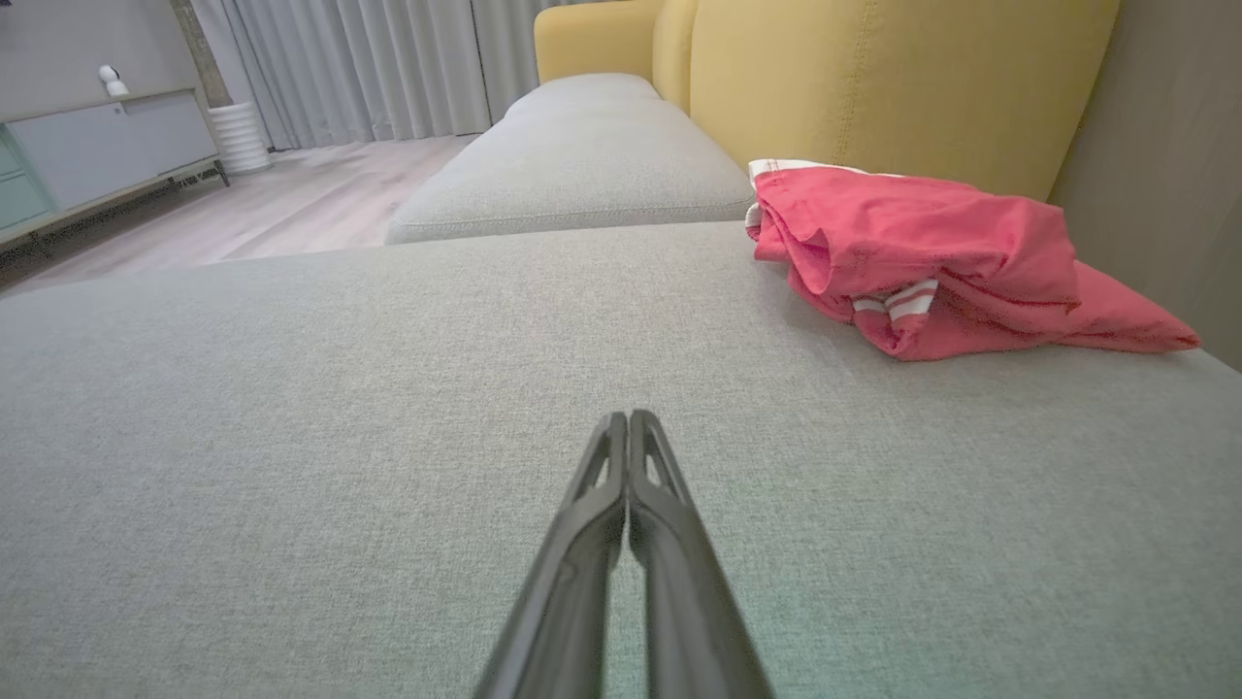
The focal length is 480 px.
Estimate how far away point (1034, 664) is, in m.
0.144
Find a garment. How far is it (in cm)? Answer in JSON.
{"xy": [941, 257], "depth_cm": 21.3}
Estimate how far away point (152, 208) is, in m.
2.333
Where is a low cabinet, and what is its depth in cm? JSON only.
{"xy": [98, 155], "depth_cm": 188.4}
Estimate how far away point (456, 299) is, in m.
0.315
